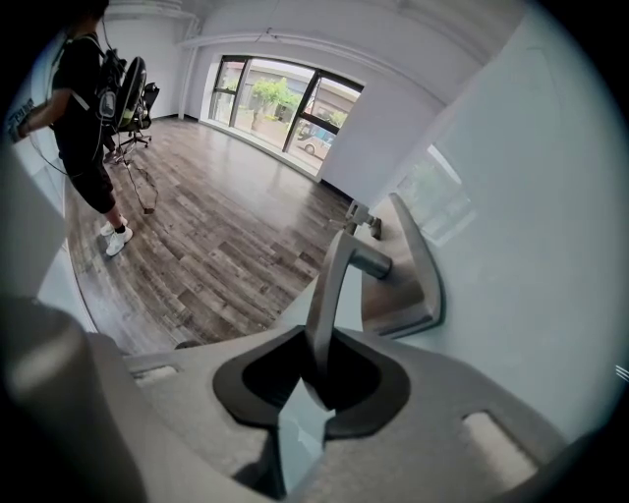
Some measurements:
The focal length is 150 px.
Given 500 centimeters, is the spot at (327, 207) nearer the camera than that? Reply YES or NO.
YES
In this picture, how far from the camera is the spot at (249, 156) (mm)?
about 2197 millimeters
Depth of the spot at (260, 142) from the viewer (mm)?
about 2544 millimeters
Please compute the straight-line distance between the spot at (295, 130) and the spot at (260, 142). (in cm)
about 75.9 centimeters
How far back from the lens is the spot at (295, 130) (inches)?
about 92.8 inches
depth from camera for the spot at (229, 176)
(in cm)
about 168.0 centimeters
